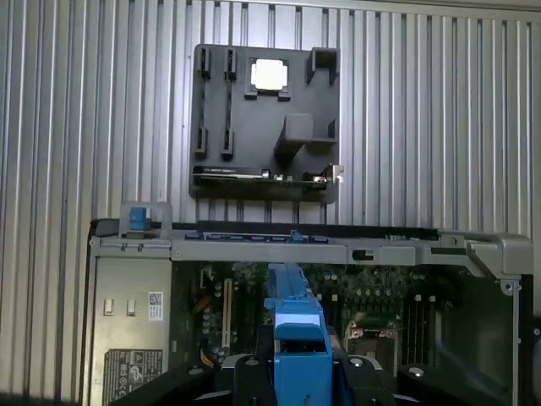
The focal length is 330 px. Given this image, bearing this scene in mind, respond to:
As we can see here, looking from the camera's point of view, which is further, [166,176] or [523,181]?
[523,181]

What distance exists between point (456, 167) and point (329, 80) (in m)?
0.229

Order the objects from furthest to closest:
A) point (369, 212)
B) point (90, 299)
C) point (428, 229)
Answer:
point (369, 212)
point (428, 229)
point (90, 299)

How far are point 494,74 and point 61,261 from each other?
689mm

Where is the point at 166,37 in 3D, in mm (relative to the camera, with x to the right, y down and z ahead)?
(-147, -240, 467)

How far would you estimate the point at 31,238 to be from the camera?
450 mm

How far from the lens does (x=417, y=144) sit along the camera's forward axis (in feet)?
1.603

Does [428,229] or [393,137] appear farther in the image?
[393,137]

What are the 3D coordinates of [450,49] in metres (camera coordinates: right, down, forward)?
(0.272, -0.238, 0.498)

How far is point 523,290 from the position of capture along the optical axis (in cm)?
31.7

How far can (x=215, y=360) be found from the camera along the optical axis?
0.411m

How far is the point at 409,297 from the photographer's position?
458 mm

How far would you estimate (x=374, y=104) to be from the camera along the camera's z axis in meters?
0.484

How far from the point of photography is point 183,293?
1.136ft

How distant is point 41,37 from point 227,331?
1.570ft

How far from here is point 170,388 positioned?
8.5 centimetres

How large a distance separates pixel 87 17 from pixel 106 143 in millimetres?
182

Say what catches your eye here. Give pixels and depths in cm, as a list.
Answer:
- blue rail (297,334): 10.9 cm
